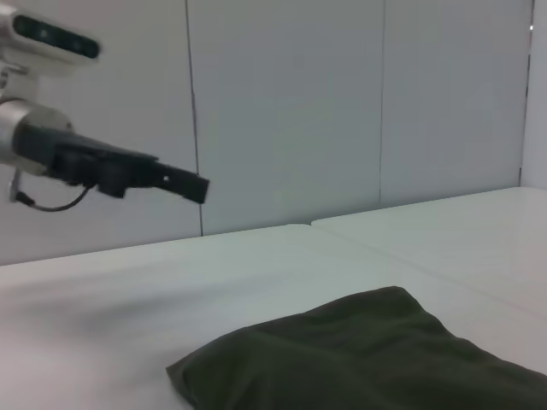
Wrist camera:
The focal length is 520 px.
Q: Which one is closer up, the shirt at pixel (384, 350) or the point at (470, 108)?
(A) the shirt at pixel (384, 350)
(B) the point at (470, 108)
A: A
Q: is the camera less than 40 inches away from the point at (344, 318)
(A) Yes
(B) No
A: A
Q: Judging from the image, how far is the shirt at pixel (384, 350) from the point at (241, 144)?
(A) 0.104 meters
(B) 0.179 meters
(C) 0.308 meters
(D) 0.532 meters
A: D
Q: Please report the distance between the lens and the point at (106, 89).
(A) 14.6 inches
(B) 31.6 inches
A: B
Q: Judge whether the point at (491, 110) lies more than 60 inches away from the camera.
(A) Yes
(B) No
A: B
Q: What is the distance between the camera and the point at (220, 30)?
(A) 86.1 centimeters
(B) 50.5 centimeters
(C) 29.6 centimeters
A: A
